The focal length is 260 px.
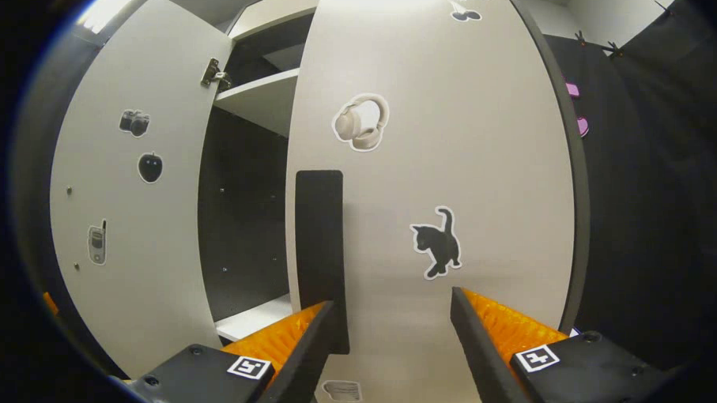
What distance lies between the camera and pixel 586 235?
154 mm

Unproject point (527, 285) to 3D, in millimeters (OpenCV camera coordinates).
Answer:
(137, 82, 163)

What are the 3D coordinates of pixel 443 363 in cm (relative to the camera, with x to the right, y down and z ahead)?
(7.1, 16.8, 17.3)

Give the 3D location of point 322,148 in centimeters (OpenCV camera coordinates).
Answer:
(-3.2, -5.2, 21.3)

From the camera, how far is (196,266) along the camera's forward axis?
13.44 inches

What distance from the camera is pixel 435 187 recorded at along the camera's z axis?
0.617 feet

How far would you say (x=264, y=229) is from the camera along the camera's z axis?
1.781 feet

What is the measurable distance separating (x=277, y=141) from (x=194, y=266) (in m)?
0.378

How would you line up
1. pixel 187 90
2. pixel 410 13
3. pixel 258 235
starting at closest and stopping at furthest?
pixel 410 13 → pixel 187 90 → pixel 258 235

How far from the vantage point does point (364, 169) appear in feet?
0.666

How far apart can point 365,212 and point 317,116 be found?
10.9cm

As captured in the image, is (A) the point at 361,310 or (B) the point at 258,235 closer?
(A) the point at 361,310

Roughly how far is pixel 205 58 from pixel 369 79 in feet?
1.082

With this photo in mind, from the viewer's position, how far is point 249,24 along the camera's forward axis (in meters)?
0.340

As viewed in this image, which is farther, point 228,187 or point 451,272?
point 228,187

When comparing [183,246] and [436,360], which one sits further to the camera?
[183,246]

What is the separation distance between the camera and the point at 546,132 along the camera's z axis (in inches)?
6.60

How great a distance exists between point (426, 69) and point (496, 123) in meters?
0.087

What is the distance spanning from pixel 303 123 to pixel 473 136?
0.500ft

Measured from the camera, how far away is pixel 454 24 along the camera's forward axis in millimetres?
194

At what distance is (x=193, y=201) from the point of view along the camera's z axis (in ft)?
1.126

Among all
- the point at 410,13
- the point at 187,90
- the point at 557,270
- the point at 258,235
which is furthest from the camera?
the point at 258,235

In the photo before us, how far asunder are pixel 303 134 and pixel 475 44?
7.97 inches
